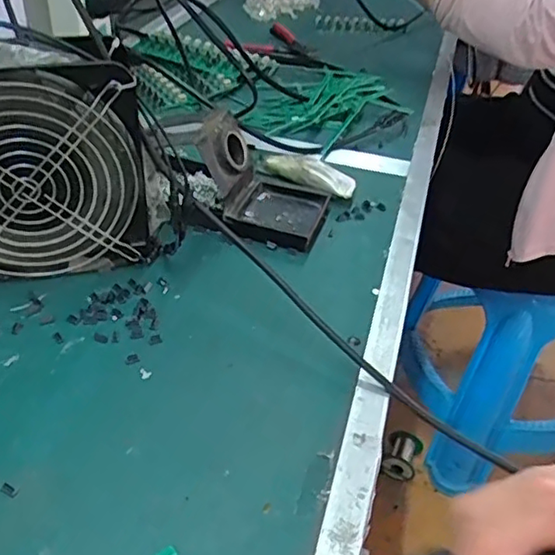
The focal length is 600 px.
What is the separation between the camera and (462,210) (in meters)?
0.939

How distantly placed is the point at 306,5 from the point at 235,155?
0.601 m

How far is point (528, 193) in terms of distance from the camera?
33.73 inches

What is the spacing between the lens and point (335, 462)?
0.325m

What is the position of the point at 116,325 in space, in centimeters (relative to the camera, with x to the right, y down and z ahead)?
(-10.7, 3.2, 39.6)

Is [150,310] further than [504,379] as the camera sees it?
No

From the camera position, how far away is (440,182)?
3.098ft

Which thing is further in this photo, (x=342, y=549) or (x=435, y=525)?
(x=435, y=525)

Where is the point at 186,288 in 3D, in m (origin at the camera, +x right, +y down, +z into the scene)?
(-0.065, 0.008, 0.429)

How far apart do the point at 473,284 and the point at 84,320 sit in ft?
2.377

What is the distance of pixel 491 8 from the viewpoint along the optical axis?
69.6 cm

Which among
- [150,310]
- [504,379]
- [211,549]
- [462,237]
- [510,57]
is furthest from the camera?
[504,379]

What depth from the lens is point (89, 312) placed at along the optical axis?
404 millimetres

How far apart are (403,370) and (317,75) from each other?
60.9 centimetres

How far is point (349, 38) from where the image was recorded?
88.6 centimetres

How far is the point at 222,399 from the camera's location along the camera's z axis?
0.358 m

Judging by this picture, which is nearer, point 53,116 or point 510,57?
point 53,116

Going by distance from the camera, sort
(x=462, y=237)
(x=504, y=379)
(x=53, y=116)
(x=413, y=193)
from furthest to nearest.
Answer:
(x=504, y=379) → (x=462, y=237) → (x=413, y=193) → (x=53, y=116)

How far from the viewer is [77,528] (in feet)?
0.946

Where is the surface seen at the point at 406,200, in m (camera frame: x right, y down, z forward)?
(0.112, -0.067, 0.535)

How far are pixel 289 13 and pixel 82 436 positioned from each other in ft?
2.630

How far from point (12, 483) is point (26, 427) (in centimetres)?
3.5

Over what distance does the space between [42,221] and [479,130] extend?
743 millimetres
